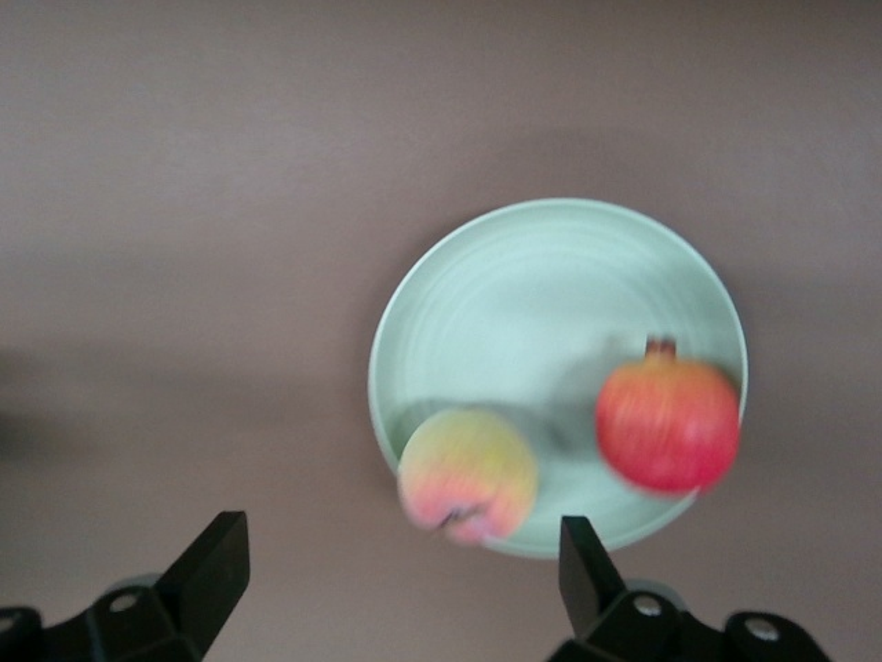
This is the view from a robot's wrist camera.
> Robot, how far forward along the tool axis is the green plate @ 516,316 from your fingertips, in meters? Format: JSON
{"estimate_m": 0.179}
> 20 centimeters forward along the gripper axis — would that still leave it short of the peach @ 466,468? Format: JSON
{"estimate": false}
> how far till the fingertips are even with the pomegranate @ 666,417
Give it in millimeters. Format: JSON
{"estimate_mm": 109}
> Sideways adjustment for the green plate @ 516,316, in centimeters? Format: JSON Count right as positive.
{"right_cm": 5.7}
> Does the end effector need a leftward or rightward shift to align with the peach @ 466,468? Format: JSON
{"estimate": "right"}
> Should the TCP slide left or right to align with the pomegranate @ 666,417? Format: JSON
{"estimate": "right"}
